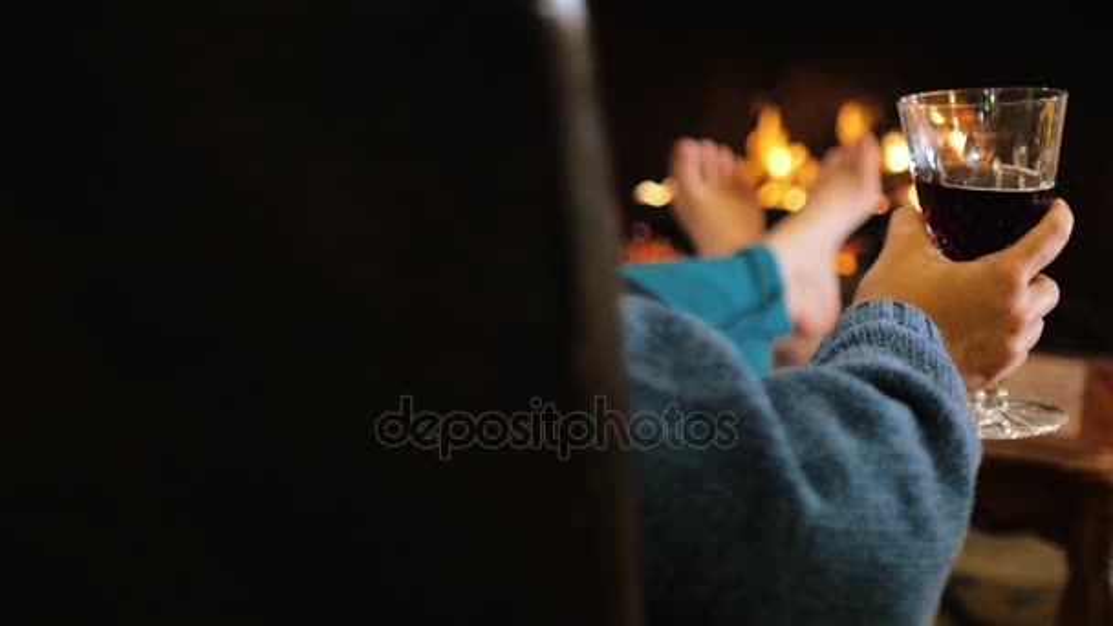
The wine glass at pixel (985, 194) sits 75.4 cm from the camera.
A straight line from the wine glass at pixel (985, 194) to the glass rim at pixel (1002, 90) would be 5.2 cm long.
The vector from the spot at (736, 539) to the spot at (729, 401) has a length of 5.2 cm.
The depth of the glass rim is 75.6 cm.
In this image, the depth of the spot at (88, 198) is roughly 45.7 cm.
The spot at (729, 401) sits 58.6 cm from the camera.
In this photo, of the spot at (75, 180) and the spot at (736, 539), the one closer to the camera is the spot at (75, 180).
